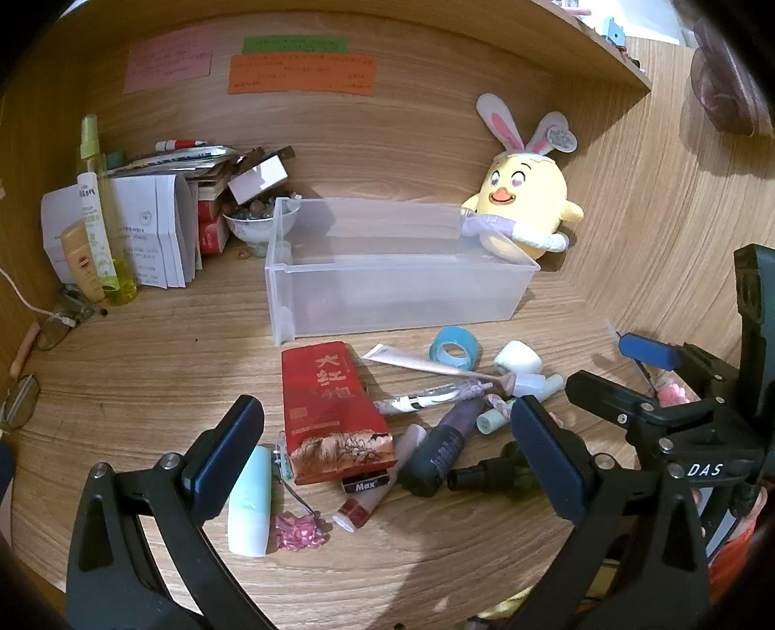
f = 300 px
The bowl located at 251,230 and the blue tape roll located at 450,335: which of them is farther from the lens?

the bowl

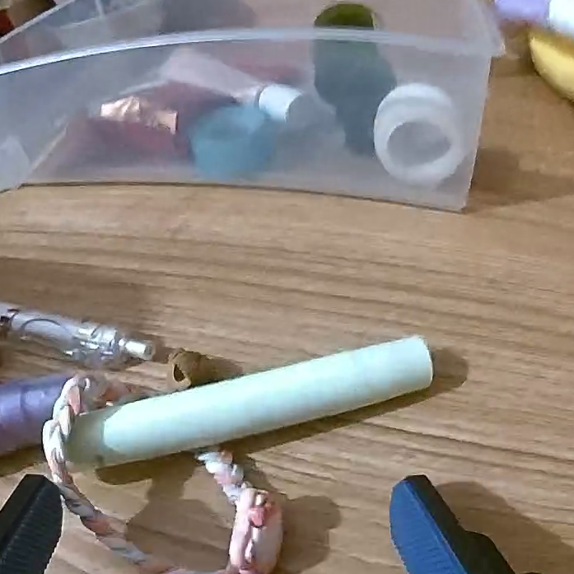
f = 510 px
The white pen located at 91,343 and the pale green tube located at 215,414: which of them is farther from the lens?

the white pen

